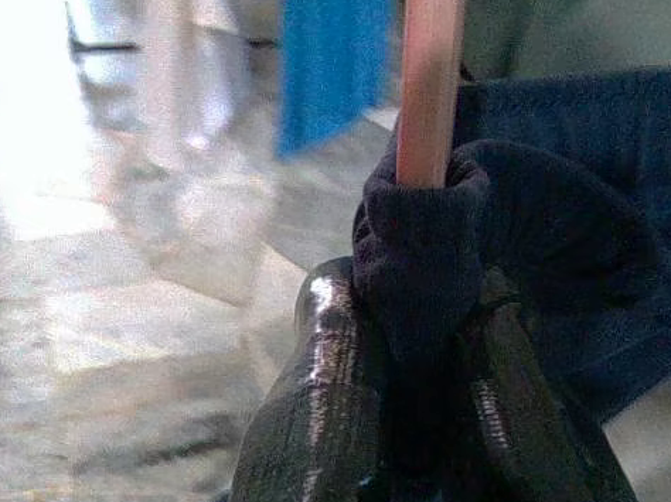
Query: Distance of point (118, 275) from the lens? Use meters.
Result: 0.965 meters.
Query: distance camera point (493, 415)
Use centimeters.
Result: It's roughly 6.0 centimeters from the lens.
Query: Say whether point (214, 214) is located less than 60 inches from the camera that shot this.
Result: yes
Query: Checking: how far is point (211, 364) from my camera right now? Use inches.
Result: It's roughly 34.7 inches from the lens.
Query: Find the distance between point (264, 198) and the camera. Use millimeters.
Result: Point (264, 198) sits about 1113 millimeters away.
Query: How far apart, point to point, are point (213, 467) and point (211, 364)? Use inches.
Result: About 6.2 inches.
